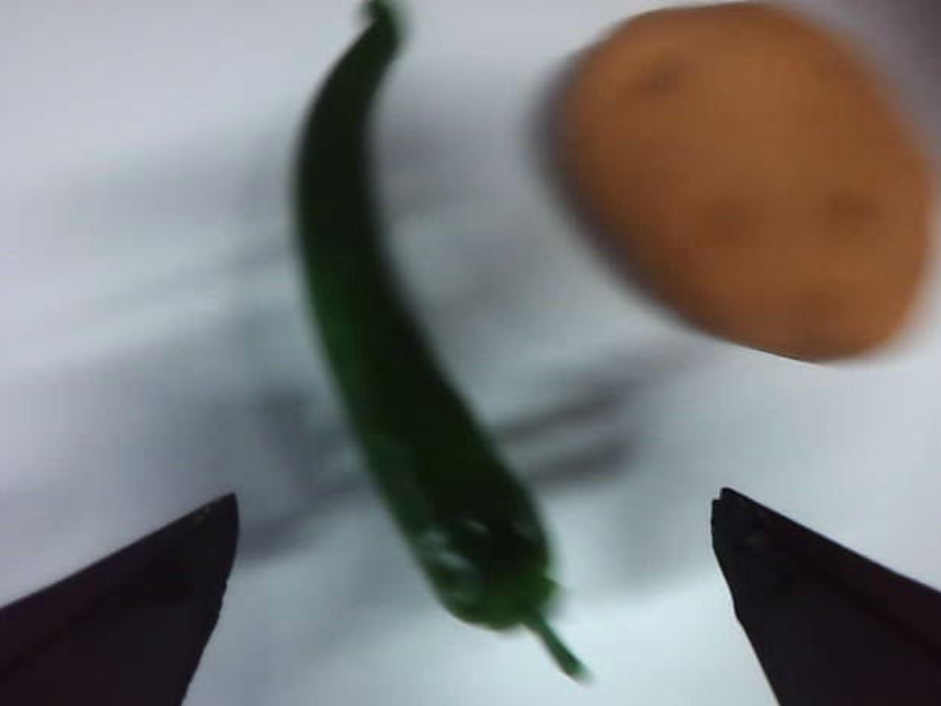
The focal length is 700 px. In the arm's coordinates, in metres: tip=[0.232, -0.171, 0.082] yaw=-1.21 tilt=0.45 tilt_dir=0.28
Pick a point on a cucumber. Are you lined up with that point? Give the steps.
Cucumber: at (414, 411)
Where the gripper would land: (474, 505)
Offset right in the picture ≈ -0.014 m
Offset up in the picture ≈ 0.020 m
Picture right, in the arm's axes = (cos(yaw), sin(yaw)) = (cos(-1.21), sin(-1.21)) = (0.353, -0.936)
Picture up, in the arm's axes = (-sin(yaw), cos(yaw)) = (0.936, 0.353)
Move = offset right × picture right + offset up × picture up = -0.014 × (0.353, -0.936) + 0.020 × (0.936, 0.353) = (0.014, 0.020) m
Target = tip + move = (0.232, -0.171) + (0.014, 0.020) = (0.246, -0.151) m
Distance to move = √(0.014² + 0.020²) = 0.024 m
Lined up (within 0.02 m)? 0.024 ≥ 0.02, so no
